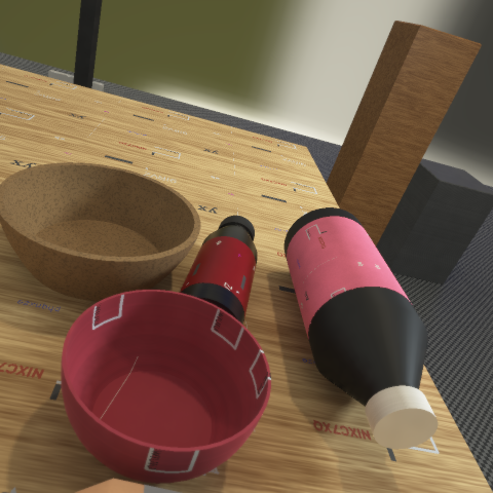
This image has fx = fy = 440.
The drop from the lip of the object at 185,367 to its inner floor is 42 mm.
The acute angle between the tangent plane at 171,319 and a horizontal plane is 79 deg.
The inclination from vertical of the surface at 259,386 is 5 deg.
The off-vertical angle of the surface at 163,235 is 27 deg.
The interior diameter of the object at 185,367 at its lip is 87 mm.
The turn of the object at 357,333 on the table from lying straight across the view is 86 deg.
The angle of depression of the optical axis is 28 deg.
